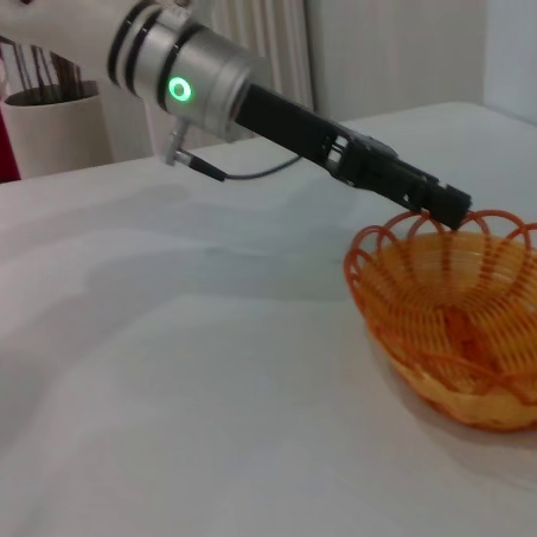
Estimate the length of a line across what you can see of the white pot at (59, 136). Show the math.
Physical size ≈ 25.3 cm
Opposite edges: (9, 139), (103, 120)
Size in the image = √((103 − 9)² + (139 − 120)²) = 96 px
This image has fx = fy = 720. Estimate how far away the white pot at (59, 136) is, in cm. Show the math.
Depth = focal length × physical size ÷ size in the image = 720 × 25.3 ÷ 96 = 189.8 cm
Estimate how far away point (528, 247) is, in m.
0.414
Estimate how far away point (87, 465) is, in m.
0.329
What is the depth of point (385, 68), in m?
1.339
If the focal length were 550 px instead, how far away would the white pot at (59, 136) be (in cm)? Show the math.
Depth = focal length × physical size ÷ size in the image = 550 × 25.3 ÷ 96 = 144.9 cm
